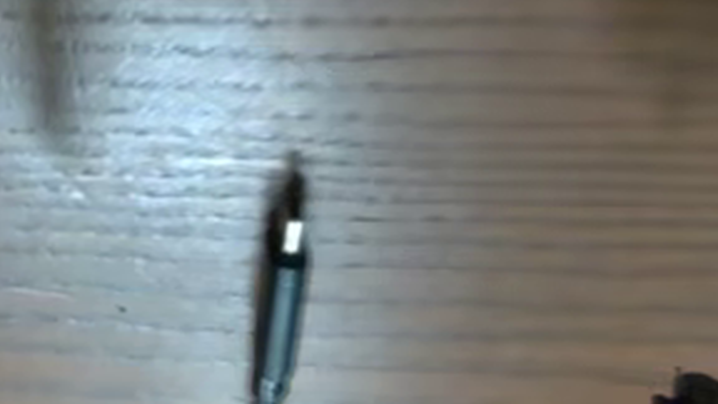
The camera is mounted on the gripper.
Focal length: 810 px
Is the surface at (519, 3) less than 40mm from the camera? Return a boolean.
false
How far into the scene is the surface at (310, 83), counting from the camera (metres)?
0.111m
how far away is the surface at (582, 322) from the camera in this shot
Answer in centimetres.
15.0cm
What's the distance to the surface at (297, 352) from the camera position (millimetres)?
147mm
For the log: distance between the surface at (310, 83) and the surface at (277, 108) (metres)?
0.006m
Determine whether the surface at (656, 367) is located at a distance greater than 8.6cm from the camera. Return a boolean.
true
